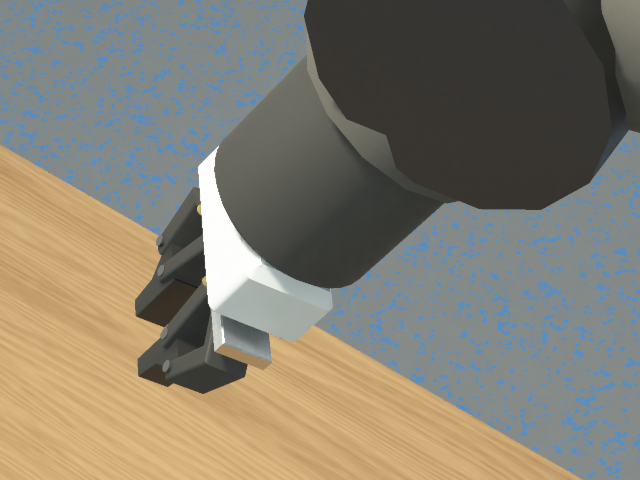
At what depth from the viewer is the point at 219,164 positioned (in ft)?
2.259

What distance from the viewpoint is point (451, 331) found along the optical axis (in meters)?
2.266

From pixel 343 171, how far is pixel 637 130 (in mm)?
102

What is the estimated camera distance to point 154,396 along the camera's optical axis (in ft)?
3.746

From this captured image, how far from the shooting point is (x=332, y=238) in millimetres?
670

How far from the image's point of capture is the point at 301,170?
65.9 cm

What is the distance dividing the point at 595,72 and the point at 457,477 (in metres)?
0.557

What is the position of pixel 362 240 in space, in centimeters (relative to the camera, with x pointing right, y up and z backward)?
(1.4, 0.0, -67.2)

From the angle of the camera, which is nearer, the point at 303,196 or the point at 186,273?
the point at 303,196

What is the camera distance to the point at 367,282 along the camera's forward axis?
2323mm

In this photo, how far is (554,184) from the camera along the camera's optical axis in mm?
606

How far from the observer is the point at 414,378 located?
2.217 m

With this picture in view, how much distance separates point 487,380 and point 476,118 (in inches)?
63.92

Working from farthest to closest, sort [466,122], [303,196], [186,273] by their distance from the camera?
[186,273]
[303,196]
[466,122]

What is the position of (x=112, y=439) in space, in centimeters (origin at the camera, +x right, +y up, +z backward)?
(-11.6, -11.2, -112.0)

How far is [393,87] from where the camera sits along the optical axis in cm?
61.8

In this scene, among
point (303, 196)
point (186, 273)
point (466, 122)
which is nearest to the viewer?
point (466, 122)

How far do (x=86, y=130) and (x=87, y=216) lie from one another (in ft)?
4.226

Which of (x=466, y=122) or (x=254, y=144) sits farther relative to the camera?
(x=254, y=144)

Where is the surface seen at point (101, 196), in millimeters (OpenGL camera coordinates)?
(-266, 53, -2435)

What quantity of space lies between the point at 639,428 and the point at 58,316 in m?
1.105
